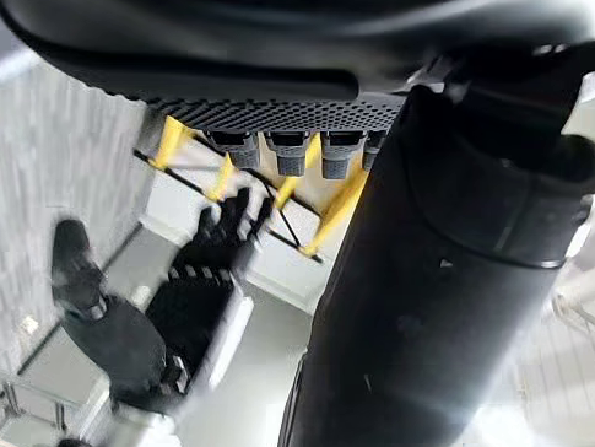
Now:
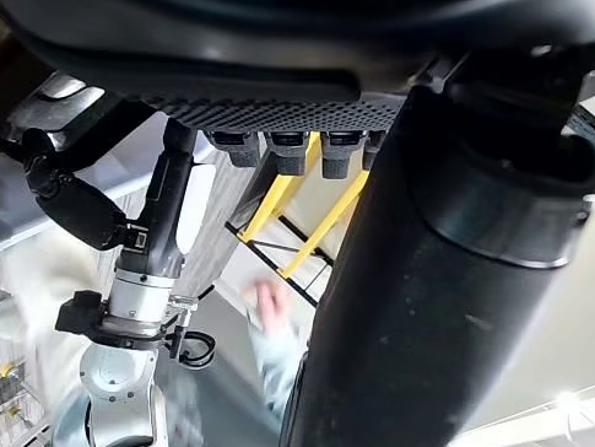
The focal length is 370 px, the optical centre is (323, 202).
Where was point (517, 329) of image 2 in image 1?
on the gripper
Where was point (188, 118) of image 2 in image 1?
on the gripper
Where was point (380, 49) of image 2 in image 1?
on the gripper
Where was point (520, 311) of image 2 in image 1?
on the gripper
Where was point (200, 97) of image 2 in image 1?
on the gripper
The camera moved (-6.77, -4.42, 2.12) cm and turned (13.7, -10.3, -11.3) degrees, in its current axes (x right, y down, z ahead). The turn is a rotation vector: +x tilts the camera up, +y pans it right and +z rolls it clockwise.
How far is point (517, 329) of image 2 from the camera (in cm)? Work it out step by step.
Same point in image 1: it moves with the camera, so can't triangulate
Depth ≈ 7.3 cm
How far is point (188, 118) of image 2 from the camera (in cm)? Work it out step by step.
Same point in image 1: it moves with the camera, so can't triangulate
Depth ≈ 8.3 cm
